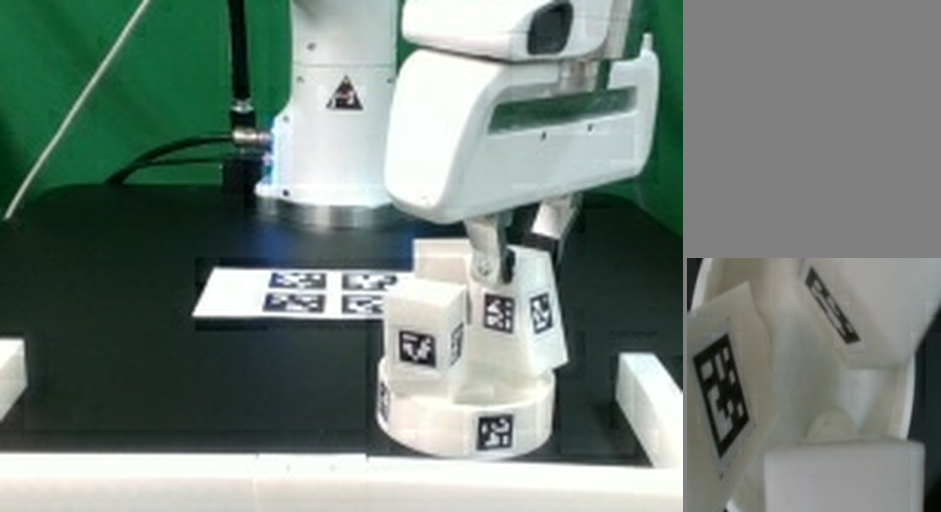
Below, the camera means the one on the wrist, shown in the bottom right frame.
- Using depth, how far is pixel column 909, row 434 from pixel column 724, row 310?
[a] 11 cm [b] 18 cm [c] 32 cm [d] 55 cm
- a
- Is it more than 2.9 cm from the camera to pixel column 888, row 343?
[a] No [b] Yes
- b
- Tell which is farther away: pixel column 724, row 310 or pixel column 909, row 434.
[a] pixel column 909, row 434 [b] pixel column 724, row 310
- a
- Checking: how far is pixel column 760, row 423 from pixel column 827, row 348?
[a] 7 cm [b] 5 cm
- b
- How far would I have to move to get from pixel column 888, row 343 to pixel column 855, row 415 in a straight line?
[a] 9 cm [b] 6 cm
- a
- Given 30 cm, is pixel column 827, row 348 nearer the camera than that?
[a] Yes [b] No
- a
- Where along the depth axis is pixel column 760, row 423, counting from the camera?
[a] 57 cm [b] 13 cm [c] 27 cm
- b
- Given pixel column 855, row 415 and pixel column 836, row 503, return the one farther from the camera.
[a] pixel column 836, row 503 [b] pixel column 855, row 415
- b
